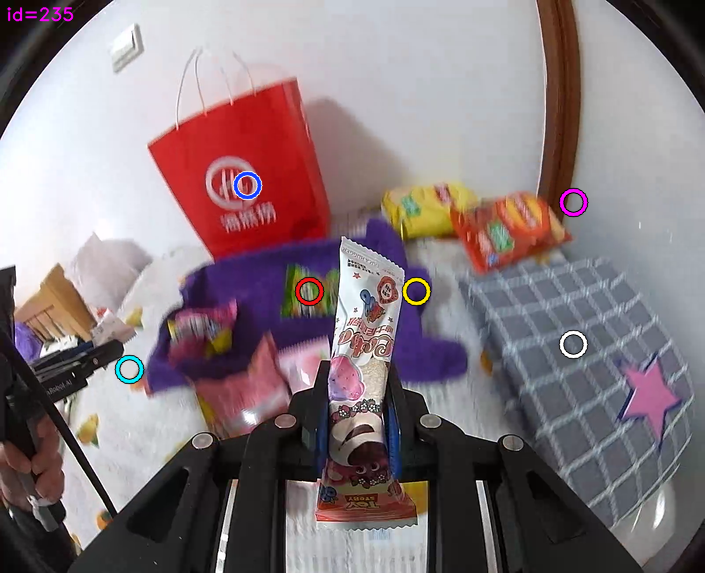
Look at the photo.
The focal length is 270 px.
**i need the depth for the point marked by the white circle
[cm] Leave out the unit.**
21.8

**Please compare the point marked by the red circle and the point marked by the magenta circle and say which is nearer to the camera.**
point marked by the red circle

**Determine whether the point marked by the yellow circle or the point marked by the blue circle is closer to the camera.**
point marked by the yellow circle

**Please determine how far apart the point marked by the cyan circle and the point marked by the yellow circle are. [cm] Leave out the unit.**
46.0

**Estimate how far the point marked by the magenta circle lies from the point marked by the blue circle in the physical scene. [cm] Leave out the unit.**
62.4

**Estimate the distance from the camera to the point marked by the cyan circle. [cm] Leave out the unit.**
31.7

